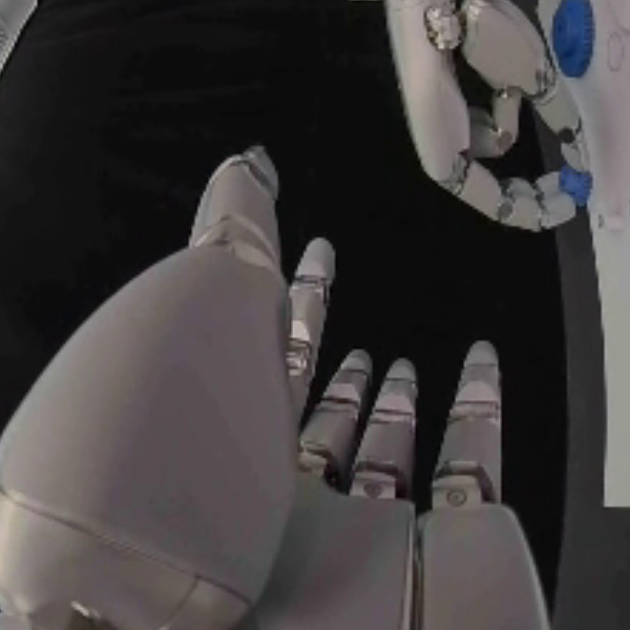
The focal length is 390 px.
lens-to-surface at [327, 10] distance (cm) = 74.0
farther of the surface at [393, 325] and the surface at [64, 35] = surface at [64, 35]
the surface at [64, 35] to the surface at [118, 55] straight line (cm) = 28.5
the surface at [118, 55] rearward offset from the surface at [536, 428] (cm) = 25.4
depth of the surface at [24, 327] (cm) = 67.2
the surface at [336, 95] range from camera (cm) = 69.4
